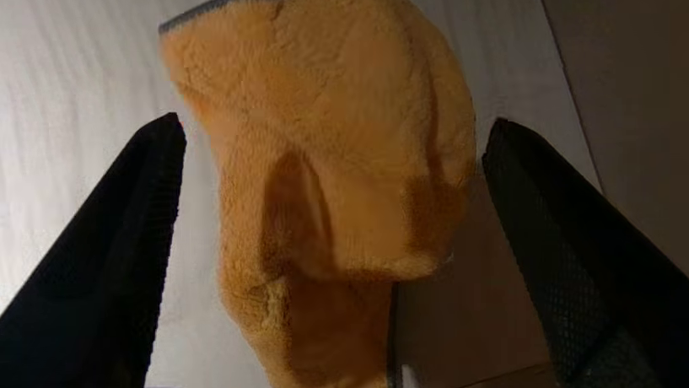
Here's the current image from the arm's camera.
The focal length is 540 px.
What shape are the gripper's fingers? They are wedge-shaped, narrowing toward blunt tips.
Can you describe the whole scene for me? A fluffy orange cloth with dark edging lies crumpled on a pale, flat surface. Two dark gripper fingers reach in from the left and right sides, and the lighting is dim, with a darker brownish area on the right.
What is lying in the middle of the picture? A fuzzy orange cloth
Tell me: the orange cloth at (x=325, y=130) or pixel (x=180, y=338), which is nearer the camera? Return JSON. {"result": "orange cloth at (x=325, y=130)"}
Does the camera see pixel (x=371, y=234) at a greater distance than pixel (x=18, y=269)? Return JSON. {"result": false}
how far is the orange cloth at (x=325, y=130) from pixel (x=369, y=183) in real life
Give it in m. Return JSON. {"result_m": 0.024}
